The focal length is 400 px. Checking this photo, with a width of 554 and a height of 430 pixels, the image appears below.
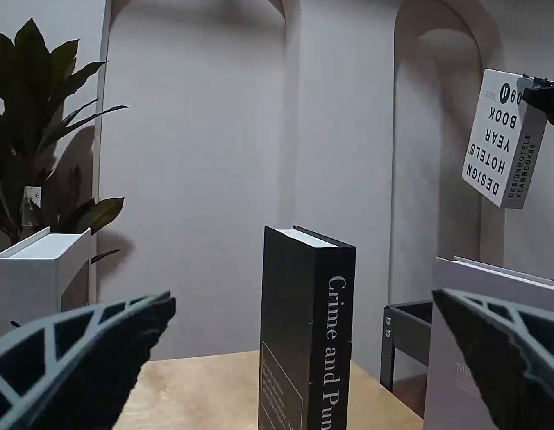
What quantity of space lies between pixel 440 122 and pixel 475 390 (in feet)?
6.726

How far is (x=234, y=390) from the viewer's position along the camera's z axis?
0.618 m

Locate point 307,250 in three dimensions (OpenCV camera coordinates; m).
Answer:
(0.026, 0.032, 0.356)

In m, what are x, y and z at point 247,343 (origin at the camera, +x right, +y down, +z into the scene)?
(-0.142, 0.601, 1.885)

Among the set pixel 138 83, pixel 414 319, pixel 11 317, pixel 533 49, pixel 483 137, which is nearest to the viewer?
pixel 11 317

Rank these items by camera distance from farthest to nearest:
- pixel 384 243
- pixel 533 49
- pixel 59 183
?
pixel 533 49 > pixel 384 243 > pixel 59 183

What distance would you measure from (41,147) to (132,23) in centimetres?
70.9

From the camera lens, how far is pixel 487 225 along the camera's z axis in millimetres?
2245

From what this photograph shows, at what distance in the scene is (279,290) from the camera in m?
0.430

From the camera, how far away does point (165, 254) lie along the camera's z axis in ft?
5.742

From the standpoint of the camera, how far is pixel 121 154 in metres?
1.663

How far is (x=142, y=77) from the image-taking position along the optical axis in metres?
1.662

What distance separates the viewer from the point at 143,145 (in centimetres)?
168.8

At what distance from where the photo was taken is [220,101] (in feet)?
5.812

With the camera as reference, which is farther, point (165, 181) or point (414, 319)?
point (165, 181)

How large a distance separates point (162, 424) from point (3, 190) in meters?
1.015

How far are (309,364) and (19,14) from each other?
63.33 inches

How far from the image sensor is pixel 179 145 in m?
1.734

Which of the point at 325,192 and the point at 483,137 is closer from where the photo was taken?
the point at 483,137

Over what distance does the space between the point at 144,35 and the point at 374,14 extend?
106.3 centimetres

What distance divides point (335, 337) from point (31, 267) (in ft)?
0.794

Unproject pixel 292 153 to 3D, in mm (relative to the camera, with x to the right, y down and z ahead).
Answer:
(63, -271, 1755)

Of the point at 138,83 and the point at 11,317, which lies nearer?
the point at 11,317
